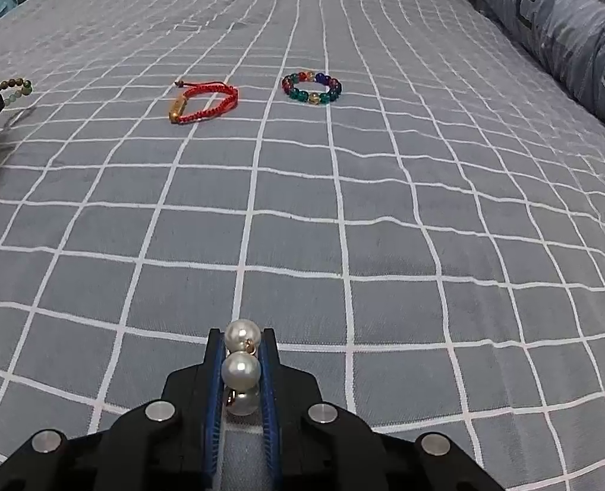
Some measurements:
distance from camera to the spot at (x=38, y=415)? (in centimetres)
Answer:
10.6 cm.
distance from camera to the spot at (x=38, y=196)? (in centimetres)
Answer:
18.9 cm.
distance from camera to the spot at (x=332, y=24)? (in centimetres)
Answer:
57.7 cm.
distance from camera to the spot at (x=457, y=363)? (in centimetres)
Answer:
14.9 cm.
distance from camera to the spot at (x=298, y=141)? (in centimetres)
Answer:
24.9 cm.
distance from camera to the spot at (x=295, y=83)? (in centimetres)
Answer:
33.9 cm.
